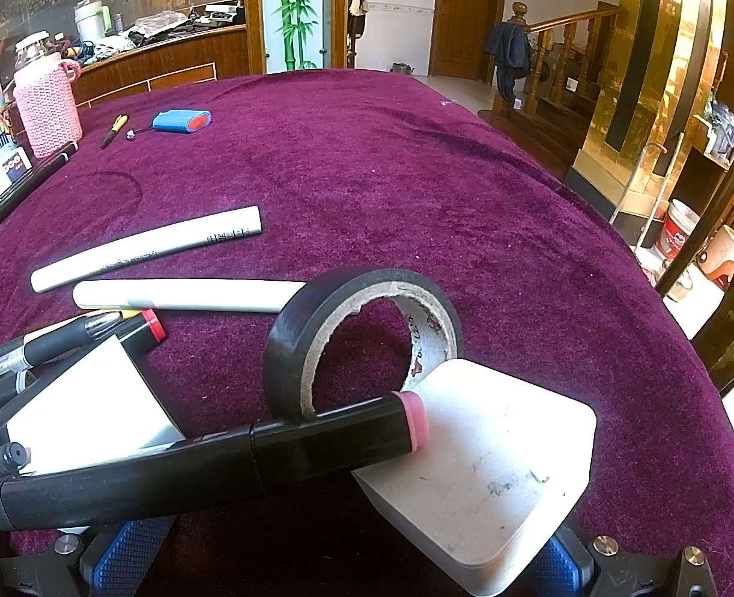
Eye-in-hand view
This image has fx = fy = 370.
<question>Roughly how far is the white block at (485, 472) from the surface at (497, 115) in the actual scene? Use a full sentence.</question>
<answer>The direct distance between the white block at (485, 472) and the surface at (497, 115) works out to 3411 millimetres.</answer>
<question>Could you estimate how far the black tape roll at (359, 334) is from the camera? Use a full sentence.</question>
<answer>The picture puts the black tape roll at (359, 334) at a depth of 149 millimetres.</answer>
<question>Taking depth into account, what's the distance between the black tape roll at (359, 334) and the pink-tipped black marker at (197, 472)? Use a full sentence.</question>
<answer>In the real scene, the black tape roll at (359, 334) and the pink-tipped black marker at (197, 472) are separated by 93 millimetres, point to point.</answer>
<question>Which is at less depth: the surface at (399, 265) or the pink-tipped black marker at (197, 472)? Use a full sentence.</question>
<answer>The surface at (399, 265) and the pink-tipped black marker at (197, 472) differ in depth, and the closer of them is the pink-tipped black marker at (197, 472).</answer>
